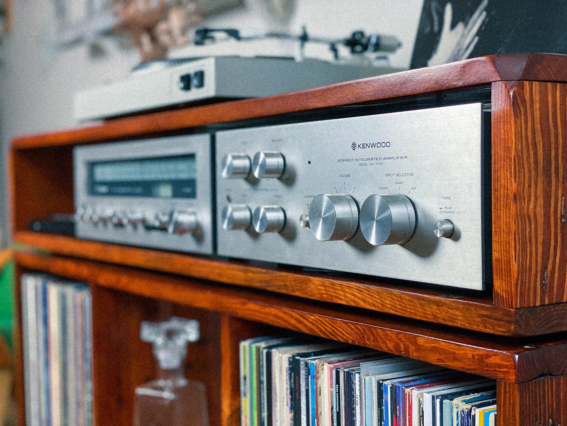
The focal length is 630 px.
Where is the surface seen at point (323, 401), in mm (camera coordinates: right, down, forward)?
(41, 195, 654)

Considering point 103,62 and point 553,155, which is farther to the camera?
point 103,62

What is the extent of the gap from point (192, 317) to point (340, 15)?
713mm

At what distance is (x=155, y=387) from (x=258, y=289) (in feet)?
1.51

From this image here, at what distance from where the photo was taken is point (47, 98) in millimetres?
2750

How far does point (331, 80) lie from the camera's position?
0.87 metres

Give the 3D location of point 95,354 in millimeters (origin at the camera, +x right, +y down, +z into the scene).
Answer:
(-316, 238, 1062)

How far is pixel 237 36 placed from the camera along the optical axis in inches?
38.2

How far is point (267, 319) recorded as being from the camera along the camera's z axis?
0.72m

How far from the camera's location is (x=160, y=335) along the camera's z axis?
3.59 feet

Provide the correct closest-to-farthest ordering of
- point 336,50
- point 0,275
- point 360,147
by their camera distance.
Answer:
1. point 360,147
2. point 336,50
3. point 0,275

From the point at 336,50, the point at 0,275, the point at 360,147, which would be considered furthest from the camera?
the point at 0,275

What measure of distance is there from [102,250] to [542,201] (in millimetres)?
768

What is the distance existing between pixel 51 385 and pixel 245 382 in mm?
634

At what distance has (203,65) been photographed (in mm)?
837

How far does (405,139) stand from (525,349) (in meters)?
0.20

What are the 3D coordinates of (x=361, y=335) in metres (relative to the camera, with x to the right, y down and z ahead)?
(0.07, 0.12, 0.60)

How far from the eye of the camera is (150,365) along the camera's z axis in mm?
1159

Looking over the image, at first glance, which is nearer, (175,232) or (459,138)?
(459,138)

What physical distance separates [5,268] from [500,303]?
6.36 ft

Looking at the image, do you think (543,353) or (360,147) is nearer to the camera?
(543,353)

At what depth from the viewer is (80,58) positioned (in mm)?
2441

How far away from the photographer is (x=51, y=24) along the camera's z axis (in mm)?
2623
